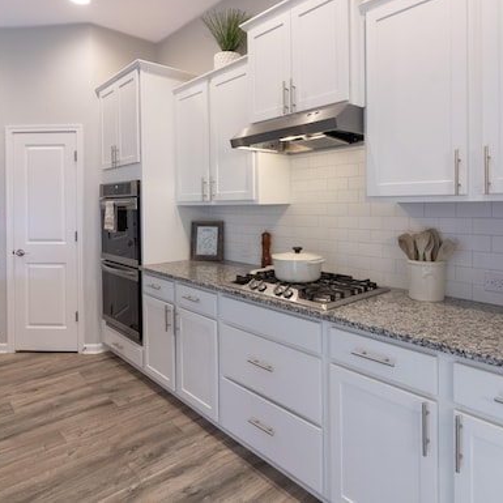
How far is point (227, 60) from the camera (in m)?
2.90
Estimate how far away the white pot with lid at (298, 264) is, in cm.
222.7
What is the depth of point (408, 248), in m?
2.02
